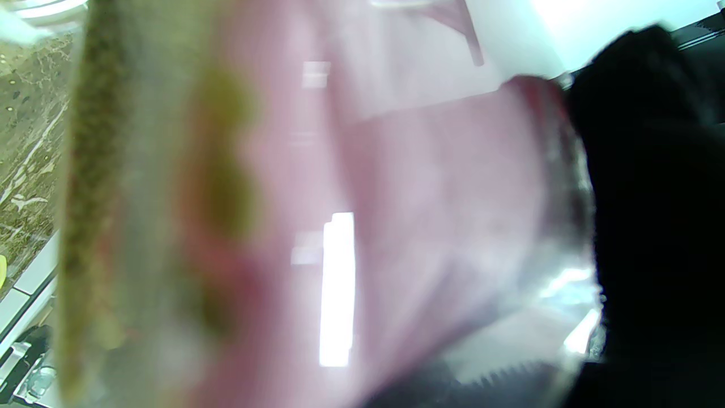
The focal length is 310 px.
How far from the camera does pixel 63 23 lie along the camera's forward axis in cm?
19.8

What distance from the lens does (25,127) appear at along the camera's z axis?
0.745ft

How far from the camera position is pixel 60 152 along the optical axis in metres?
0.297

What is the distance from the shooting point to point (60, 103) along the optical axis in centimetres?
24.9

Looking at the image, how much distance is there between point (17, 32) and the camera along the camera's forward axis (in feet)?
0.560

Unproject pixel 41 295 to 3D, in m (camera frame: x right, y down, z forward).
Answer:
(-0.484, 0.145, 0.473)

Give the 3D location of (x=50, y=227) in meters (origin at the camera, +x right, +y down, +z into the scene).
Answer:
(-0.385, 0.032, 0.389)

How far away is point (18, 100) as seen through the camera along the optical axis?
0.204m

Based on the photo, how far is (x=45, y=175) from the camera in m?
0.298

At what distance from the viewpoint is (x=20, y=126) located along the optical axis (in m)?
0.221

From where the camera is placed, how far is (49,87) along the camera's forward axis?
8.84 inches
